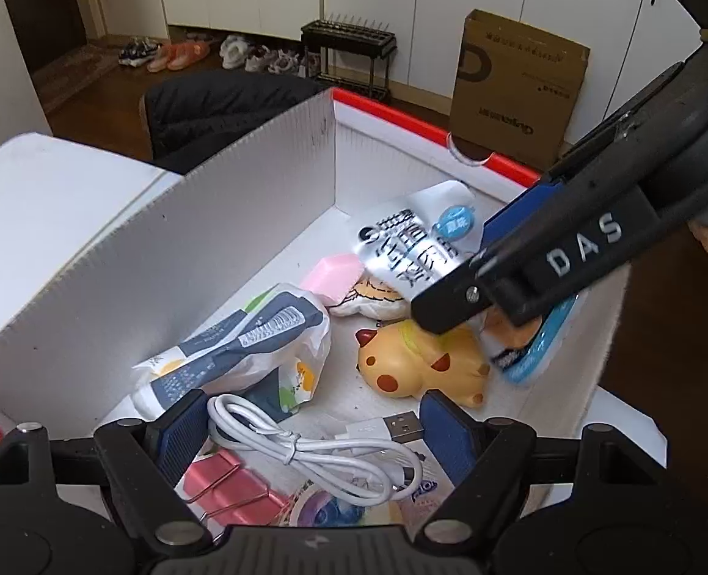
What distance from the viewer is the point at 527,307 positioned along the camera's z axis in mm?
110

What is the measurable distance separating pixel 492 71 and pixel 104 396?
1588 mm

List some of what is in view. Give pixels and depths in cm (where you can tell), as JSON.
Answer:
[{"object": "pink binder clip", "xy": [222, 487], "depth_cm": 21.2}, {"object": "white USB cable", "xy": [320, 456]}, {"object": "toy", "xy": [418, 365], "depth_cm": 24.2}]

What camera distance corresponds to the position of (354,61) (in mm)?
1761

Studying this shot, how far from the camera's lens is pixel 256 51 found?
2.036 meters

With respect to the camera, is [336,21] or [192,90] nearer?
[192,90]

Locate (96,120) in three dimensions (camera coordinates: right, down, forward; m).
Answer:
(-1.205, -0.799, 1.815)

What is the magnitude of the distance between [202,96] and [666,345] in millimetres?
1409

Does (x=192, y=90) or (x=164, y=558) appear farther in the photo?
(x=192, y=90)

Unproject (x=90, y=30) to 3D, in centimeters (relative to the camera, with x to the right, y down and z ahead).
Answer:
(-170.8, -172.0, 230.8)

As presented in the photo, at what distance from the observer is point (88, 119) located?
1830 millimetres

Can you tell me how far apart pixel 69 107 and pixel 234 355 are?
7.944 ft

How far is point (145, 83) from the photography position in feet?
6.654

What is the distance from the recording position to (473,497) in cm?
7.0

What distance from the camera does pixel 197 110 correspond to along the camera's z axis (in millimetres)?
457

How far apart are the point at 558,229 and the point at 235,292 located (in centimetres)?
24.9

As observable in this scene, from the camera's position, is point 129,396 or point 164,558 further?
point 129,396

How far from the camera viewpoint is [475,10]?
1.395 metres
